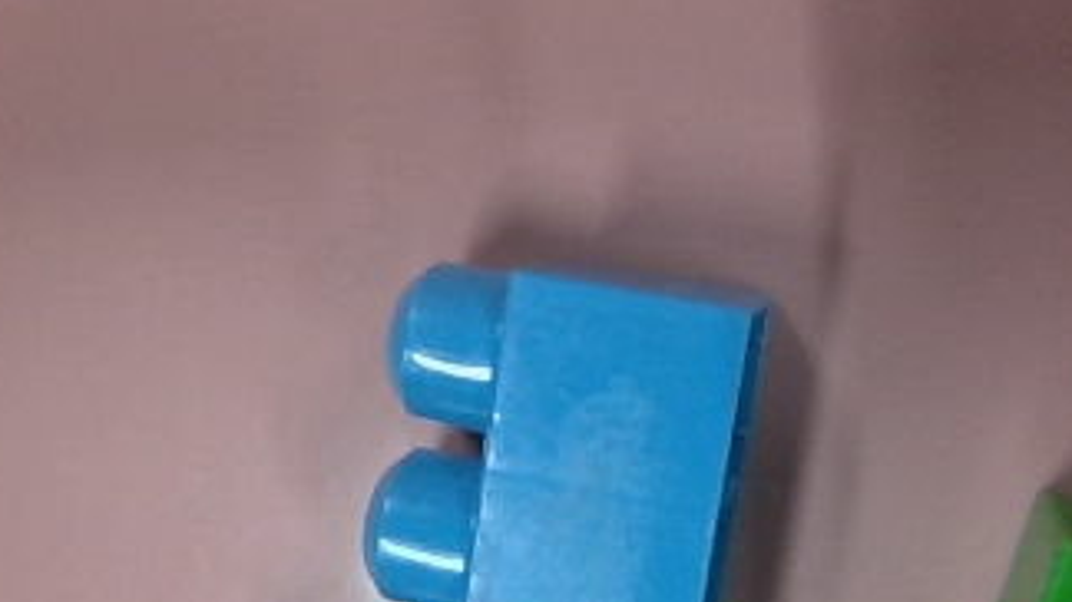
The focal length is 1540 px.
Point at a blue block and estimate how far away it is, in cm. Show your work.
Location: (570, 544)
Edge pixels: (364, 547), (715, 597)
Apparent size = √((715 − 364)² + (597 − 547)²) = 355 px
Physical size ≈ 5.9 cm
Distance = focal length × physical size ÷ apparent size = 1540 × 5.9 ÷ 355 = 25.6 cm
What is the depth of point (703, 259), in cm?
26.2
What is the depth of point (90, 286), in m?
0.297
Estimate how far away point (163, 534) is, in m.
0.299
